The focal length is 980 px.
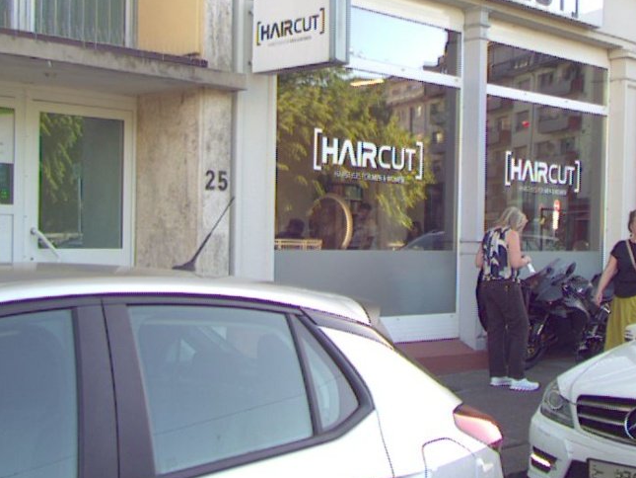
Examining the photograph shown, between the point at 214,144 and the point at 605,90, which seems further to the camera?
the point at 605,90

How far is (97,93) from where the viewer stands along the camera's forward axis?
7.98 meters

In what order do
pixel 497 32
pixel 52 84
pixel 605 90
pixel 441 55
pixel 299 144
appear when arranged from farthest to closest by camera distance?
1. pixel 299 144
2. pixel 605 90
3. pixel 497 32
4. pixel 441 55
5. pixel 52 84

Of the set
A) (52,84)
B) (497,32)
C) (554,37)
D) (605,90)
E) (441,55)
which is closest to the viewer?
(52,84)

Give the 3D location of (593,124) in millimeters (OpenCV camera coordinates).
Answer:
(3341, -1349, 12254)

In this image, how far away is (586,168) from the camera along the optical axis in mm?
12338

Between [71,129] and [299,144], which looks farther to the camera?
[299,144]

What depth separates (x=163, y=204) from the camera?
8.00 meters

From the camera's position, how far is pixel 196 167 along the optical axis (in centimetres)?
771

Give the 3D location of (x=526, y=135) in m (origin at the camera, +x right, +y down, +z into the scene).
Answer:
(3.14, -1.52, 15.21)

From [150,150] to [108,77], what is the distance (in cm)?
80

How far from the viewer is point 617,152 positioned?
1239 cm

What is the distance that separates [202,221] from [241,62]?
4.30ft

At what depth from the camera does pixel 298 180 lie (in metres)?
15.5

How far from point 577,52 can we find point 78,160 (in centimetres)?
613

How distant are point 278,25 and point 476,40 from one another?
3.15 meters

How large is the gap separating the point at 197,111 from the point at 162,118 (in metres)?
0.50

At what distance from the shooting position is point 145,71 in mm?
7235

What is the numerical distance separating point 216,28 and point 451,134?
3.53 metres

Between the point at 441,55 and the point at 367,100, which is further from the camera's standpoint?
the point at 367,100

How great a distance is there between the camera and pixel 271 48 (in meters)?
7.83

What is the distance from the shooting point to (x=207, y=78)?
7.49m

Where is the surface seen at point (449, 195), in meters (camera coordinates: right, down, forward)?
(1.37, -0.45, 10.47)
